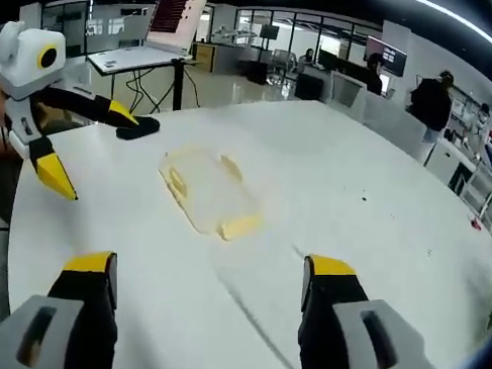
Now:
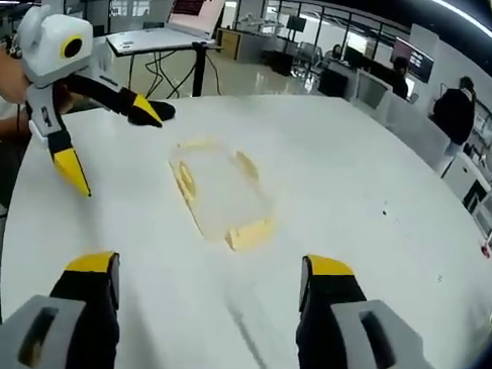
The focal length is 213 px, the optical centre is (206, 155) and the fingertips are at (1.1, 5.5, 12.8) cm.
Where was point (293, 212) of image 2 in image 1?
[278, 206]
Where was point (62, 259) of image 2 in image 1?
[60, 262]
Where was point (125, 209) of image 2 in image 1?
[121, 214]
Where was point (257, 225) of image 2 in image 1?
[246, 218]
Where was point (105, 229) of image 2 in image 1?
[102, 233]
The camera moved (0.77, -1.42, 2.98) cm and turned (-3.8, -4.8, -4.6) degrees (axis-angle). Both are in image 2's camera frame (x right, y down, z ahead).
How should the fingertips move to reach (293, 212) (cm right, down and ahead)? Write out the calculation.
In image 1: (278, 206)
Lens distortion: too large to triangulate
Depth by eye ~ 27.7 cm
Right of the camera ~ 12.3 cm
Down from the camera ~ 8.2 cm
Offset = (right, down, depth) - fingertips = (12.3, 8.2, 27.7) - (1.1, 5.5, 12.8) = (11.2, 2.7, 14.9) cm
Would closing now pinch that exact spot? no
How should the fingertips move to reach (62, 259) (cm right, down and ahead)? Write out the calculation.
In image 1: (60, 262)
Lens distortion: too large to triangulate
Depth by eye ~ 17.5 cm
Right of the camera ~ -16.0 cm
Down from the camera ~ 11.5 cm
Offset = (right, down, depth) - fingertips = (-16.0, 11.5, 17.5) - (1.1, 5.5, 12.8) = (-17.1, 6.0, 4.7) cm
Would closing now pinch that exact spot? no
